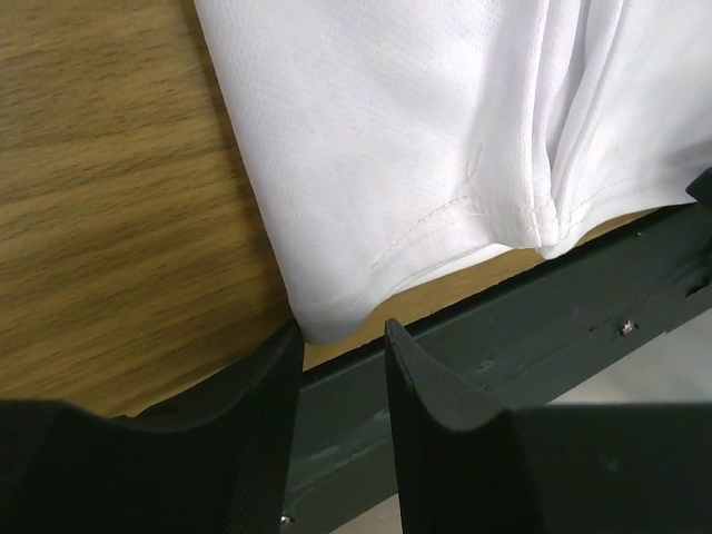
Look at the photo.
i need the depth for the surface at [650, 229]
approx. 238mm

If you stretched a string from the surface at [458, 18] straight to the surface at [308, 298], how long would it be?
approx. 88mm

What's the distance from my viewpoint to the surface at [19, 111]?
approx. 85mm

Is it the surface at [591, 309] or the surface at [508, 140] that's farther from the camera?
the surface at [591, 309]

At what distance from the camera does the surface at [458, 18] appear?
approx. 114mm

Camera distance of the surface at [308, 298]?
approx. 132mm

